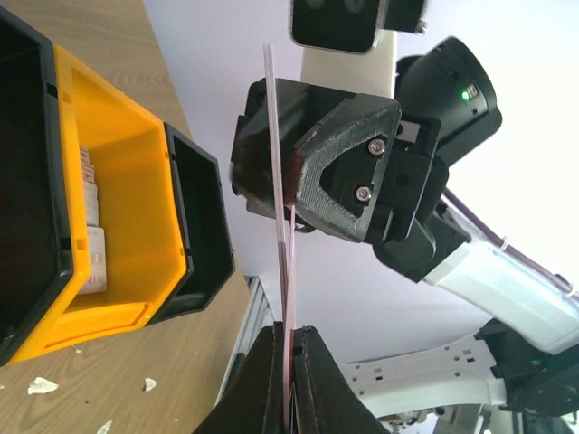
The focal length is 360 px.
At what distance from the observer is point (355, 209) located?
0.16m

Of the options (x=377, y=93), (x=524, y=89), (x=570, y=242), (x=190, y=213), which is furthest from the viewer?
(x=570, y=242)

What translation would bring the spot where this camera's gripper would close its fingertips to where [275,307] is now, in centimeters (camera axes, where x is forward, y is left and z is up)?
(68.2, 2.9, -15.6)

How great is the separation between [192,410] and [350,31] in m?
0.41

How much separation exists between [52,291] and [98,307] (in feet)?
0.22

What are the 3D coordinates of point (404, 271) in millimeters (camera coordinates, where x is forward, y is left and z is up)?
(281, -93, -40)

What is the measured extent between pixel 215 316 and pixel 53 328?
0.33m

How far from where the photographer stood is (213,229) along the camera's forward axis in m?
0.42

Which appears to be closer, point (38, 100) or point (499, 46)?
point (38, 100)

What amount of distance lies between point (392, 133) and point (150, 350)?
0.32 meters

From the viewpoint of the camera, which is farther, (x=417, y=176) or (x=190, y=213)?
(x=190, y=213)

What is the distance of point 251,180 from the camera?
111 millimetres

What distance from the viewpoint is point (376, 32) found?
159 mm

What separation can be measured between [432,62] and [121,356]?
1.113ft

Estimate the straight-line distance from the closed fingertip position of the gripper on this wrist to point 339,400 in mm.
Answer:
39

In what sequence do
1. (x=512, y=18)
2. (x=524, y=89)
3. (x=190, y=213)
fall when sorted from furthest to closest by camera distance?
(x=524, y=89) > (x=512, y=18) > (x=190, y=213)

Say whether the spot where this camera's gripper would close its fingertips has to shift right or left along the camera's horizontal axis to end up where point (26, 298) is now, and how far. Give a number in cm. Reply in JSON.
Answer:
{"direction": "left", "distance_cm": 13.4}

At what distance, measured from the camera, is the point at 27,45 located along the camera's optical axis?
0.640ft

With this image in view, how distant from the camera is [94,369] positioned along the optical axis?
0.28 m

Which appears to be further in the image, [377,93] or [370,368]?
[370,368]

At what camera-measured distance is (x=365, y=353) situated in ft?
2.63

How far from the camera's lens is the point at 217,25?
0.56 meters

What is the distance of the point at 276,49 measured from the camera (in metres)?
0.56

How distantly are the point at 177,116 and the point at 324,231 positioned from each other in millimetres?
472

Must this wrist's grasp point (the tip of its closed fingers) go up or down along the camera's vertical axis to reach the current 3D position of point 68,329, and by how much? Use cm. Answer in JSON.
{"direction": "down", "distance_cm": 3.3}

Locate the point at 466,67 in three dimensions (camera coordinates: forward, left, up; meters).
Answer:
(0.216, -0.109, 0.094)

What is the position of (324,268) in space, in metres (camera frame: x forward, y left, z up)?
(0.720, -0.073, -0.096)
